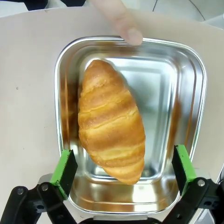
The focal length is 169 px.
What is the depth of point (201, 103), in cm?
13.6
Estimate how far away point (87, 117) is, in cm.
15.6
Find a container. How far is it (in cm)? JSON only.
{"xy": [189, 70], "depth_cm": 14.8}
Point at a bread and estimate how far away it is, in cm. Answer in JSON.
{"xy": [110, 121], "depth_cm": 15.3}
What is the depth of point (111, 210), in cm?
17.9
